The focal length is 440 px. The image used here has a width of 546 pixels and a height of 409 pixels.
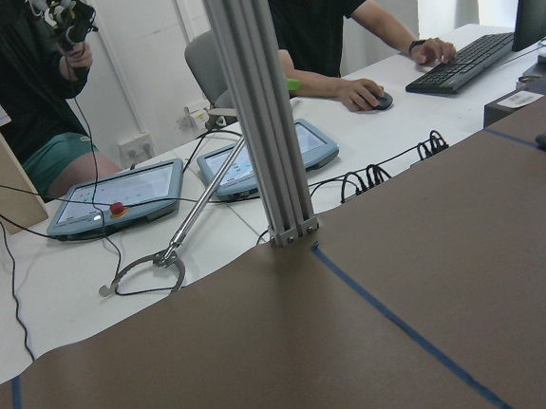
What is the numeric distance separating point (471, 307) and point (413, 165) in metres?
0.303

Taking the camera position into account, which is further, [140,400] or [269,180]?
[269,180]

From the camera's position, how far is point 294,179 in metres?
0.575

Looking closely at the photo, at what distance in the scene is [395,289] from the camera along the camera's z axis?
51.3cm

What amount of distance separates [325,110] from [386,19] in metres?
0.479

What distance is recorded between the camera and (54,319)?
0.752 m

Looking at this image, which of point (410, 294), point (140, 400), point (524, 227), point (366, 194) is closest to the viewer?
point (140, 400)

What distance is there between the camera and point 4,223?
1.004 m

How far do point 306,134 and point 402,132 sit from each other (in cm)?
22.3

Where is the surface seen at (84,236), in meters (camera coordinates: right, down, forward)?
(-0.404, 0.069, 0.938)

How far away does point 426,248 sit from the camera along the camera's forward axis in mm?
560

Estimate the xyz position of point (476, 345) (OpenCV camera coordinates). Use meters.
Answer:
(0.199, 0.138, 0.434)

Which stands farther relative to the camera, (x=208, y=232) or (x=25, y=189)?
(x=25, y=189)

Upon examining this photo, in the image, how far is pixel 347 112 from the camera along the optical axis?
1.193 metres

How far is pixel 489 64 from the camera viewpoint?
3.971 ft

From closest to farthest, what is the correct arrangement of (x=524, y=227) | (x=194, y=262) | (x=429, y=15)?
(x=524, y=227) → (x=194, y=262) → (x=429, y=15)

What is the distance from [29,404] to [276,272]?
31.9 centimetres

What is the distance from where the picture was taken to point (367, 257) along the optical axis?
567mm

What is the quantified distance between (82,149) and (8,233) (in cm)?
38.8

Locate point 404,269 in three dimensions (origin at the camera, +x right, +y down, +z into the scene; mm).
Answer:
(160, 78, 537)

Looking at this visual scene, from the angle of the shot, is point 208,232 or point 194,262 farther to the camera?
point 208,232

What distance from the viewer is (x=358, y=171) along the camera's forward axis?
919 mm

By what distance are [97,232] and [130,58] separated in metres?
1.608
